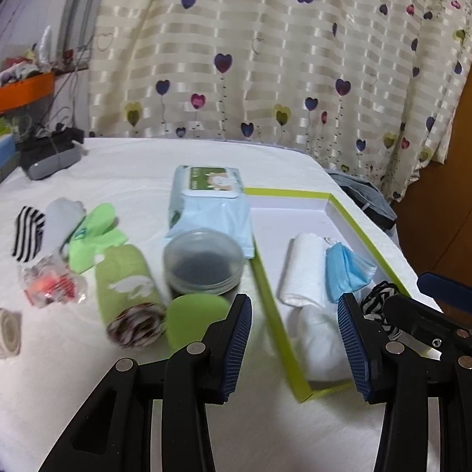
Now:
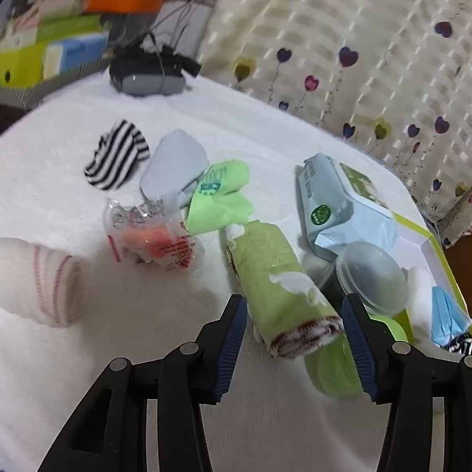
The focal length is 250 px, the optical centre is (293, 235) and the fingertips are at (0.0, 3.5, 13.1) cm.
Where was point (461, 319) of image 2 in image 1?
[361, 271]
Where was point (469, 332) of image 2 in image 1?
[387, 281]
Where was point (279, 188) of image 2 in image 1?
[153, 211]
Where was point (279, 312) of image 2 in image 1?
[112, 311]
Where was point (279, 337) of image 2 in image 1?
[109, 331]
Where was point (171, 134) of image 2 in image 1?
[51, 204]
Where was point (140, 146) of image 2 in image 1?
[38, 221]
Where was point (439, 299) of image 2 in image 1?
[336, 257]
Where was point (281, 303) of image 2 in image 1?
[113, 303]
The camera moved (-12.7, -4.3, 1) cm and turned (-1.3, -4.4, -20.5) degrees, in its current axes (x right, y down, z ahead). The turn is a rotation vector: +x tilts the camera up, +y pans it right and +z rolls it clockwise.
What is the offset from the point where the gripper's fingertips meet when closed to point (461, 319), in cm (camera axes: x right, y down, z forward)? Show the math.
Match in image 1: (361, 271)
Lens distortion: too large to triangulate
Estimated depth ≈ 23.2 cm
Right of the camera ≈ 19.8 cm
Down from the camera ≈ 9.9 cm
From the fingertips = (right, down, depth) - fingertips = (19.8, 9.9, 23.2) - (0.0, 3.5, 13.1) = (19.8, 6.4, 10.1) cm
Between the fingers? no
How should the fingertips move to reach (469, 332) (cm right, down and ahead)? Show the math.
Match in image 1: (387, 281)
Lens distortion: too large to triangulate
Estimated depth ≈ 24.3 cm
Right of the camera ≈ 22.6 cm
Down from the camera ≈ 12.5 cm
From the fingertips = (right, down, depth) - fingertips = (22.6, 12.5, 24.3) - (0.0, 3.5, 13.1) = (22.6, 9.0, 11.2) cm
Between the fingers? no
